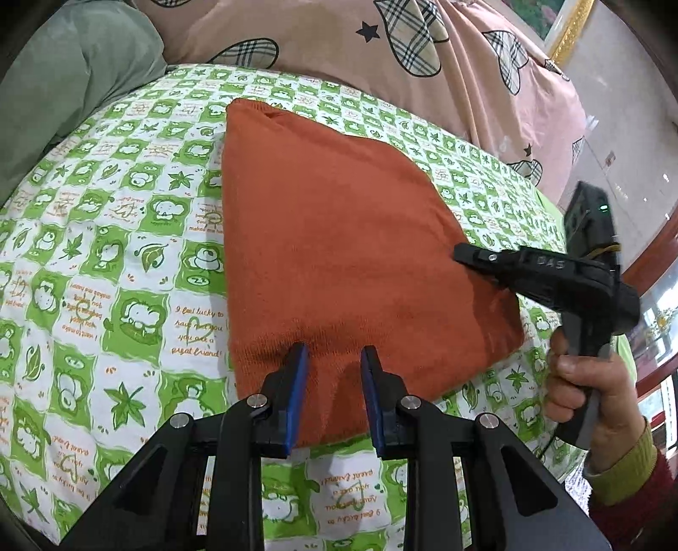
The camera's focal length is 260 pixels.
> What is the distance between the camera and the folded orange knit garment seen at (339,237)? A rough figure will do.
Its depth is about 17 cm.
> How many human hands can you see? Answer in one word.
One
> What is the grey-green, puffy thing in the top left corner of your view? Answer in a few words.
A pillow or cushion
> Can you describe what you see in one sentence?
A rust-orange knit garment lies on a green-and-white patterned sheet in front of my gripper jaws, while a person's hand on the right holds a black gripper device against it.
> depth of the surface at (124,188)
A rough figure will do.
Depth: 16 cm.
